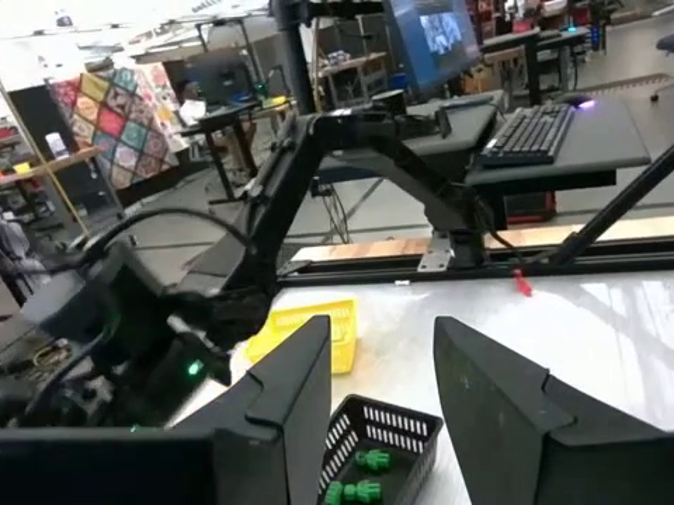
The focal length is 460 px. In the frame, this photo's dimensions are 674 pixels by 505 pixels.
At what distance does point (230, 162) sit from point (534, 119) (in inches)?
177.82

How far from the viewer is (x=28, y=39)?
4741 mm

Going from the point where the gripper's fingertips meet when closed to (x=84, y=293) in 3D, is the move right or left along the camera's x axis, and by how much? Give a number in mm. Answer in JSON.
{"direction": "left", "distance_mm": 171}

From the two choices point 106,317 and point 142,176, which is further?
point 142,176

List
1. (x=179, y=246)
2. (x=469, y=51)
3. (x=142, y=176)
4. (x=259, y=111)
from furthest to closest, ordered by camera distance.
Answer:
(x=142, y=176) → (x=259, y=111) → (x=179, y=246) → (x=469, y=51)

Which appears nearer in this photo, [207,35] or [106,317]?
[106,317]

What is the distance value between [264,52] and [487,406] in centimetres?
564.0

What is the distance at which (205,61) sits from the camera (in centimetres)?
416.7

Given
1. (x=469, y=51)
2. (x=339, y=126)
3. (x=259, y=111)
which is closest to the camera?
(x=339, y=126)

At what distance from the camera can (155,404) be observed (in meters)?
0.321

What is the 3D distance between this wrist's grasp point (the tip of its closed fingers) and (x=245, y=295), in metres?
0.278

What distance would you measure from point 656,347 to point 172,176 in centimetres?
627.6

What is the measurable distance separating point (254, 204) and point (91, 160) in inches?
178.51

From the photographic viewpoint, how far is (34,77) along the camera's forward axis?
15.776 ft

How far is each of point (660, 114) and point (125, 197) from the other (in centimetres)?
565.0

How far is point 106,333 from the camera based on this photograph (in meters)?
0.298

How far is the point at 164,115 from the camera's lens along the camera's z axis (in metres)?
5.912

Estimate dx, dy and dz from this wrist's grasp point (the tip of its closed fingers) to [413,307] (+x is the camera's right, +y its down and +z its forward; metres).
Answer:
(0.109, 0.067, 0.605)

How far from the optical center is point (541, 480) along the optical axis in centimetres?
6.0

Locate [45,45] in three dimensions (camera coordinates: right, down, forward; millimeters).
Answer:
(-3106, -2206, 4846)

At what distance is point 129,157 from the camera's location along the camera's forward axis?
224.91 inches

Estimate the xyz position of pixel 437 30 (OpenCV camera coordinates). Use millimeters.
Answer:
(248, -550, 1119)

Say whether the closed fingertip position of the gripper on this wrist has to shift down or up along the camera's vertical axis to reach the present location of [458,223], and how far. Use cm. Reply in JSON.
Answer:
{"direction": "up", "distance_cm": 6.4}

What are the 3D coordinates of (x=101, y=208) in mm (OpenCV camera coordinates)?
(-2264, -425, 4381)

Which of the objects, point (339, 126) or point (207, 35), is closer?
point (339, 126)

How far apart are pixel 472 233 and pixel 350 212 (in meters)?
3.000

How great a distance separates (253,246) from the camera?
396mm
